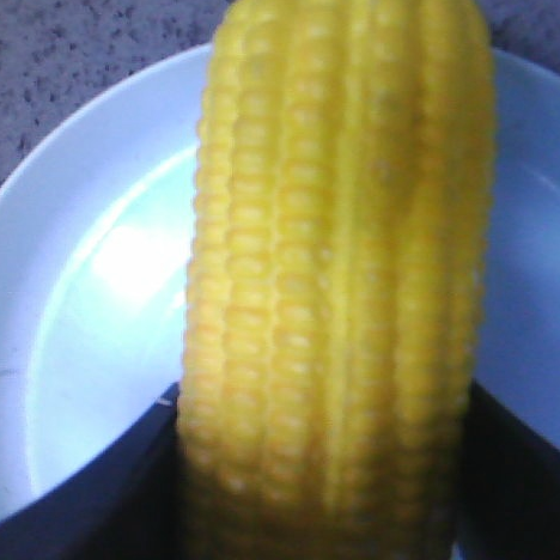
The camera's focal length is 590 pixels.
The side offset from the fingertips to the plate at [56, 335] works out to 6 cm to the left.
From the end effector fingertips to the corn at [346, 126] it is 6 cm.
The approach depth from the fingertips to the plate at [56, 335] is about 3 cm.
